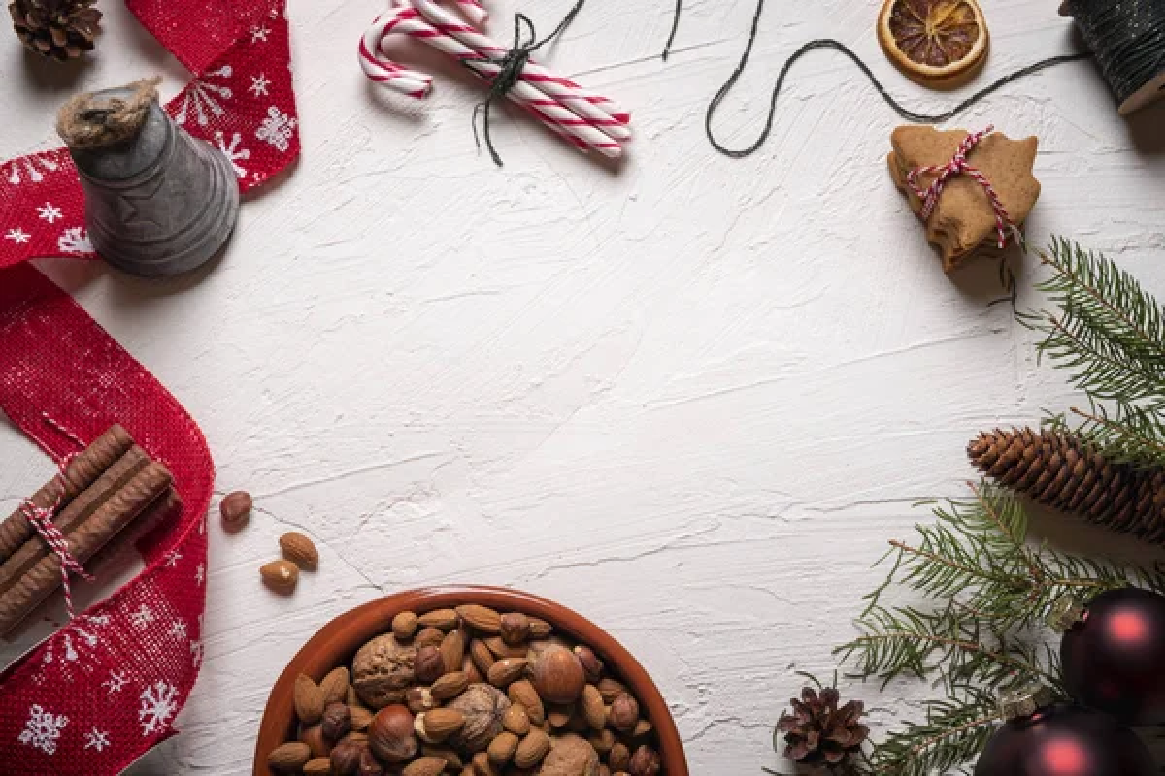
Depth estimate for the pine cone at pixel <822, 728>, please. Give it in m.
around 1.007m

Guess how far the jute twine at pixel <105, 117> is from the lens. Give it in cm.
around 98.2cm

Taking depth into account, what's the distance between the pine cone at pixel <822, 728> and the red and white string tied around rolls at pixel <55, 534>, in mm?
around 438mm

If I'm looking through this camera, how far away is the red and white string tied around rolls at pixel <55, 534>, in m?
around 1.008m

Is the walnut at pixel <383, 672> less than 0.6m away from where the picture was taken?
no

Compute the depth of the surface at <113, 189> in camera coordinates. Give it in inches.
around 39.3in

